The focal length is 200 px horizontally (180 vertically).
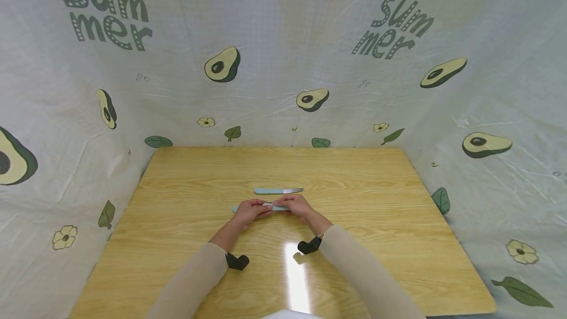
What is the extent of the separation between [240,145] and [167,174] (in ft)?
0.936

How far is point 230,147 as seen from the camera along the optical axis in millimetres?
814

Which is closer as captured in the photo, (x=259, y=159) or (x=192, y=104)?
(x=192, y=104)

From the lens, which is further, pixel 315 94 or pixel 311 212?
pixel 315 94

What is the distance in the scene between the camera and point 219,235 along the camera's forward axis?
1.560 feet

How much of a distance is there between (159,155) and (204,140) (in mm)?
176

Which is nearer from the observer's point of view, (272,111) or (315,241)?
(315,241)

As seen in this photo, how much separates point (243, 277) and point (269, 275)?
6.5cm

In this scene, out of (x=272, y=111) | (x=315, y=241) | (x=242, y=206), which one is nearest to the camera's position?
(x=315, y=241)

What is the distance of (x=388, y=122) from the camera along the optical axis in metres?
0.719

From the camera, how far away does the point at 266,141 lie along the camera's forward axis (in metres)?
0.803

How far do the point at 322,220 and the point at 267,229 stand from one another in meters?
0.182

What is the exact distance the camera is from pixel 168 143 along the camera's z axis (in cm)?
78.4

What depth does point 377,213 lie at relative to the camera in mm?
655

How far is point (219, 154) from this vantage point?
0.788 m

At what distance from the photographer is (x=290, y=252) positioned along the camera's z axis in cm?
54.9

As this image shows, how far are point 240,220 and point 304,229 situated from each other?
208mm

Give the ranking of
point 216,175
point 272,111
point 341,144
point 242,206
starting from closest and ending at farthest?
point 242,206
point 272,111
point 216,175
point 341,144

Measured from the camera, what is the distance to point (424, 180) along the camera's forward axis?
2.400 ft

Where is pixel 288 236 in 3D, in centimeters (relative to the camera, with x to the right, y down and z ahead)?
(1.7, 24.6, 58.7)

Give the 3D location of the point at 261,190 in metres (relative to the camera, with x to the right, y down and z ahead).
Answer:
(-0.071, 0.115, 0.679)

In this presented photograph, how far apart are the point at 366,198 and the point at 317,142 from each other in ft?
0.953

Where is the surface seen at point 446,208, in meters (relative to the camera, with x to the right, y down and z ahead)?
(0.524, 0.173, 0.649)
